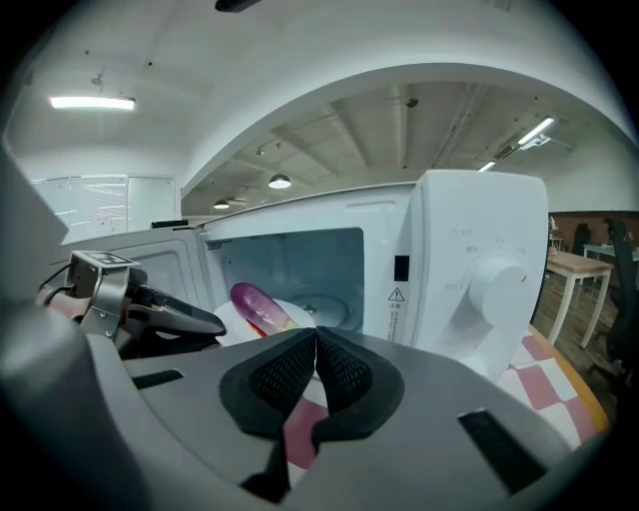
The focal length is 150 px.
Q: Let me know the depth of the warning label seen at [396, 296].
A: 4.8 in
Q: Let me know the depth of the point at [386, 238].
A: 4.7 in
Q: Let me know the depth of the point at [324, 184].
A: 198.5 in
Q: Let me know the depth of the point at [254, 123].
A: 49.4 in
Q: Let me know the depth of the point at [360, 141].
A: 121.1 in
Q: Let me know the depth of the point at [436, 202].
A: 2.8 in
